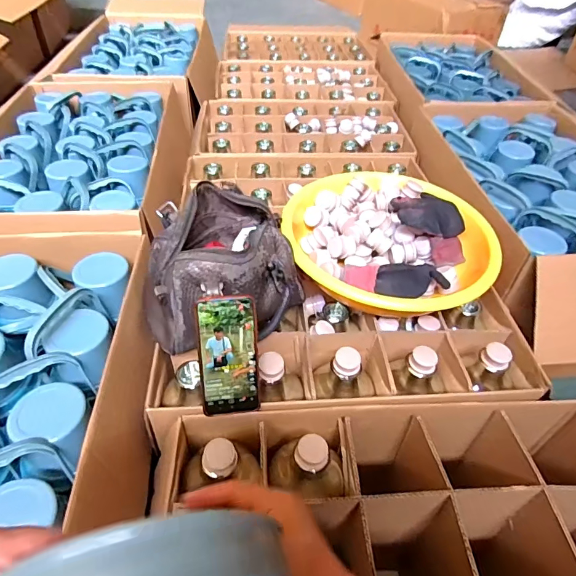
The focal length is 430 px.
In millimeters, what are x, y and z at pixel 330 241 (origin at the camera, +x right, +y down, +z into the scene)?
(77, -83, 767)

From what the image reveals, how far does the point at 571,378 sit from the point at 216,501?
3.977 ft

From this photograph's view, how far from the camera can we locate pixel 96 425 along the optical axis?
19.90 inches

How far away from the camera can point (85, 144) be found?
97.4 centimetres

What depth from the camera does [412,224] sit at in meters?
0.718

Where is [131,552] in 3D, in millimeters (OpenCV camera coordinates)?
(-63, 106, 172)

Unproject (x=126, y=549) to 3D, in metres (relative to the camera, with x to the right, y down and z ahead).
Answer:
(-0.065, 0.105, 0.172)

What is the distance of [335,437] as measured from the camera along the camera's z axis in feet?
2.050

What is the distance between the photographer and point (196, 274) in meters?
0.570

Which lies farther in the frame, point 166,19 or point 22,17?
point 22,17

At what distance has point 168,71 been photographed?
4.454 ft

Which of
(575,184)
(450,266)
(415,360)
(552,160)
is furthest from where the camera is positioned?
(552,160)

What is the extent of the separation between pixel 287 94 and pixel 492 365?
1.113 m

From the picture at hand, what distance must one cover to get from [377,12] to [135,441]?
241.9 cm

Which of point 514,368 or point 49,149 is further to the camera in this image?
point 49,149

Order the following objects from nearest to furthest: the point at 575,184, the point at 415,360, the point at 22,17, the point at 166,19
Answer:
the point at 415,360 < the point at 575,184 < the point at 166,19 < the point at 22,17

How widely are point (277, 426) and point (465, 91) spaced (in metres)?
1.240

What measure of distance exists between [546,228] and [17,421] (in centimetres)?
95.4

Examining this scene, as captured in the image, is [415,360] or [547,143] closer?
[415,360]

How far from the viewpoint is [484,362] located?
675 mm

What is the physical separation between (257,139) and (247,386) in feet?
2.598

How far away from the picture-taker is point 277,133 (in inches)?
46.00

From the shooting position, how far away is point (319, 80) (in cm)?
147.2
